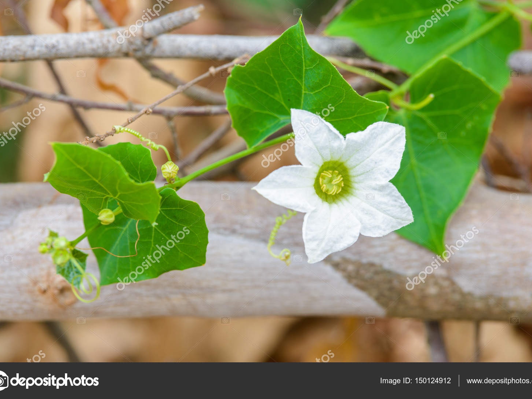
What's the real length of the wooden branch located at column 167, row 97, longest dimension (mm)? 63 mm.
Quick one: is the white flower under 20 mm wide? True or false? False.
